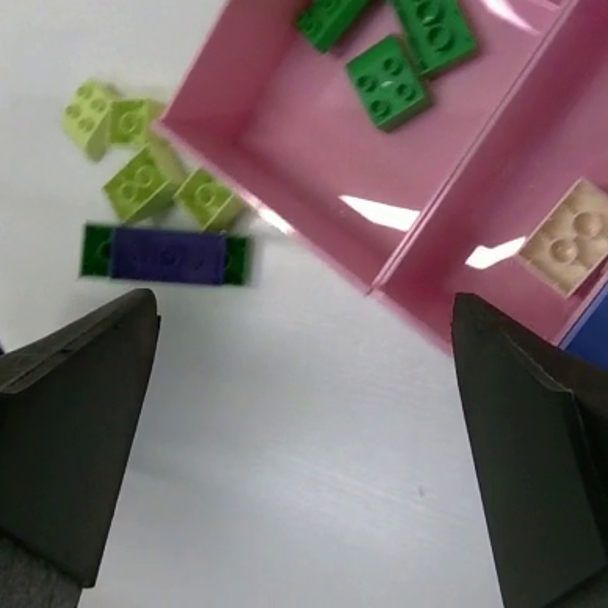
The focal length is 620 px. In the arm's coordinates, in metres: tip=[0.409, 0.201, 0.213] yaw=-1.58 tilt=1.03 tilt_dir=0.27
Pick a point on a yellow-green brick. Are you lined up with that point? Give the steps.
Yellow-green brick: at (86, 115)
Going straight down, the gripper lands at: (469, 295)
Error right in the picture: about -0.249 m
Error up in the picture: about 0.120 m
Picture right, in the arm's axes = (cos(yaw), sin(yaw)) = (cos(-1.58), sin(-1.58)) = (-0.009, -1.000)
Picture up, in the arm's axes = (-sin(yaw), cos(yaw)) = (1.000, -0.009)
Move = error right * picture right + error up * picture up = -0.249 * (-0.009, -1.000) + 0.120 * (1.000, -0.009) = (0.122, 0.248) m
Goal = tip + move = (0.409, 0.201) + (0.122, 0.248) = (0.531, 0.449) m
Length of the move = sqrt(0.122^2 + 0.248^2) = 0.276 m
Lined up (within 0.02 m)? 0.276 >= 0.02, so no
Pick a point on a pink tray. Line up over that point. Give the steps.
Pink tray: at (605, 79)
Going straight down, the gripper lands at: (469, 295)
Error right in the picture: about 0.070 m
Error up in the picture: about 0.107 m
Picture right, in the arm's axes = (cos(yaw), sin(yaw)) = (cos(-1.58), sin(-1.58)) = (-0.009, -1.000)
Picture up, in the arm's axes = (-sin(yaw), cos(yaw)) = (1.000, -0.009)
Move = error right * picture right + error up * picture up = 0.070 * (-0.009, -1.000) + 0.107 * (1.000, -0.009) = (0.106, -0.071) m
Goal = tip + move = (0.409, 0.201) + (0.106, -0.071) = (0.515, 0.130) m
Length of the move = sqrt(0.106^2 + (-0.071)^2) = 0.128 m
Lined up to begin with (within 0.02 m)? 0.128 >= 0.02, so no
